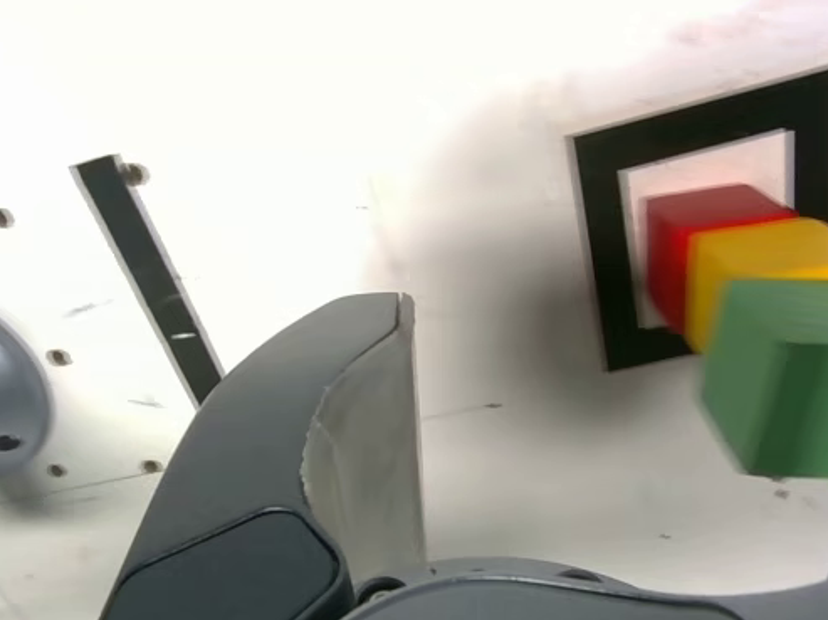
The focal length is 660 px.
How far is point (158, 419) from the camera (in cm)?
31.8
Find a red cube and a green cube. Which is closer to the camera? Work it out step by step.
Red cube: pixel (676, 217), depth ≈ 23.5 cm
Green cube: pixel (818, 365), depth ≈ 16.1 cm
Compare the depths: 16.1 < 23.5
Closer to the camera: green cube
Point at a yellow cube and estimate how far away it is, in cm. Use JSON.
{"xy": [800, 247], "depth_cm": 20.1}
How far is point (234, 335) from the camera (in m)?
0.294
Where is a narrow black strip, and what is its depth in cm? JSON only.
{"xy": [120, 214], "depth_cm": 26.8}
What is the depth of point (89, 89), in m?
0.245
